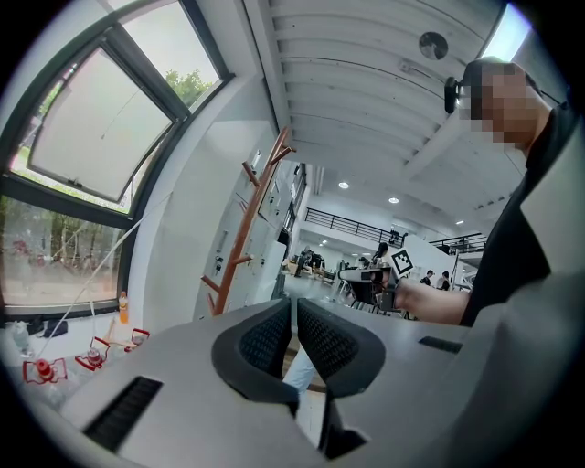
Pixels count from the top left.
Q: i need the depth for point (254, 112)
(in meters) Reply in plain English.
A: Roughly 1.11 m.
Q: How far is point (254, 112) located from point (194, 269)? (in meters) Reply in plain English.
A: About 1.50 m apart.
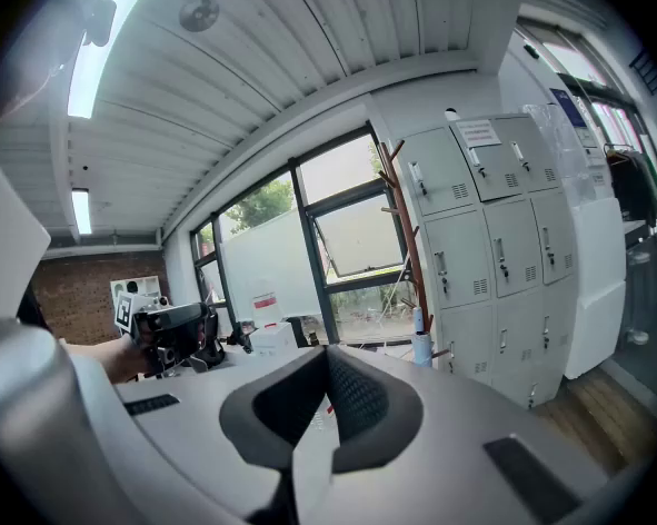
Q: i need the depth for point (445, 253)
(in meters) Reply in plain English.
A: Roughly 0.70 m.
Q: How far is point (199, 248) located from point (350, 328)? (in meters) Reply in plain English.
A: About 3.34 m apart.
